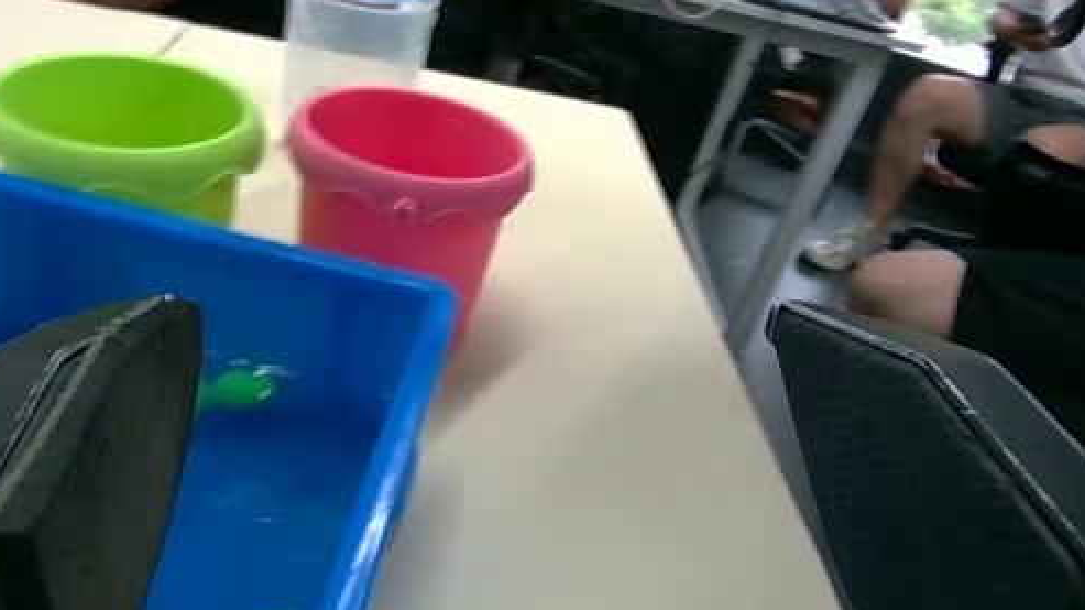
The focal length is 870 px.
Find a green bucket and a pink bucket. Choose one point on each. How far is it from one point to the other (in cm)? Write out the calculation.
Green bucket: pixel (192, 148), depth ≈ 34.3 cm
Pink bucket: pixel (403, 201), depth ≈ 35.3 cm
Offset in the image plane ≈ 8.6 cm
Depth offset = 35.3 − 34.3 = 1.0 cm
Distance = √(offset in the image plane² + depth offset²) = √(8.6² + 1.0²) = 8.7 cm
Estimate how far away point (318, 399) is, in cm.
33.3
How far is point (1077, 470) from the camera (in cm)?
6.3
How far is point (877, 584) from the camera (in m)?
0.079
